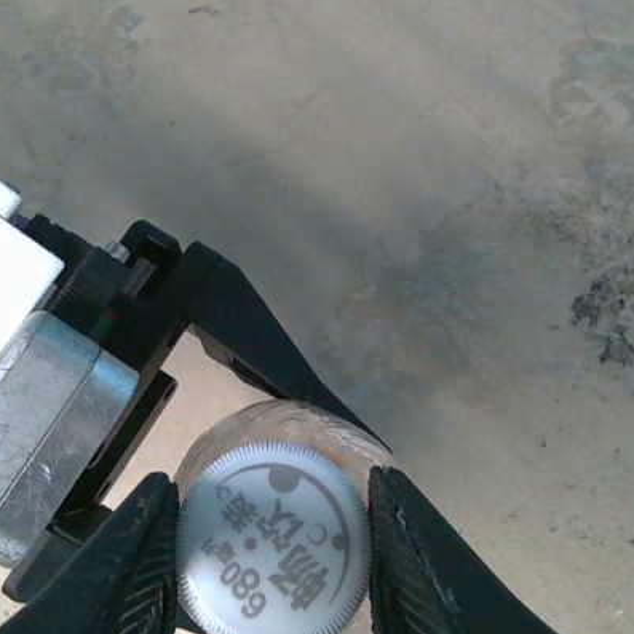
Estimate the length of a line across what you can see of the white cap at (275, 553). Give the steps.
Actual size ≈ 2.8 cm
Opposite edges: (178, 553), (369, 553)
Size in pixels = 369 − 178 = 191 px
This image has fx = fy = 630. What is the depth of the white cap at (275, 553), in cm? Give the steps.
Depth = focal length × actual size ÷ size in pixels = 630 × 2.8 ÷ 191 = 9.2 cm
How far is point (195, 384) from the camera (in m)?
0.370
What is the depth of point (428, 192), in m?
0.387
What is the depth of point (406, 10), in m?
0.432
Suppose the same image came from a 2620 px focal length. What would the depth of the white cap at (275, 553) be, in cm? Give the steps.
Depth = focal length × actual size ÷ size in pixels = 2620 × 2.8 ÷ 191 = 38.4 cm
